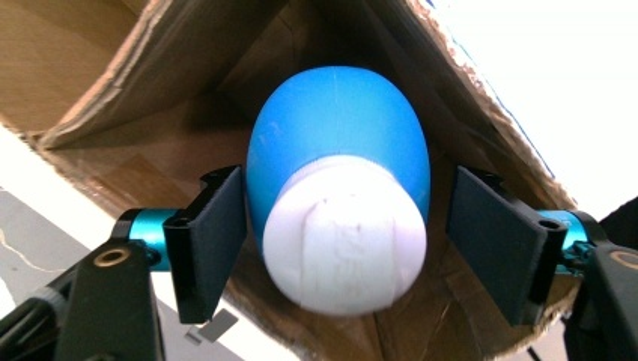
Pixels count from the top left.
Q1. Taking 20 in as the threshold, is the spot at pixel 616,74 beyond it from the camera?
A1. No.

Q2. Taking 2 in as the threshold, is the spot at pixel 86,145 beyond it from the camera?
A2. Yes.

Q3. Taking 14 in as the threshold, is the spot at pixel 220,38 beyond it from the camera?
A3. No.

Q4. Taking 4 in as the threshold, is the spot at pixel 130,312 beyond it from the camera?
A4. No.

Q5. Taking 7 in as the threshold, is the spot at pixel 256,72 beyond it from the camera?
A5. Yes.

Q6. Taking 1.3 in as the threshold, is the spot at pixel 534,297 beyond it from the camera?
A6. Yes.

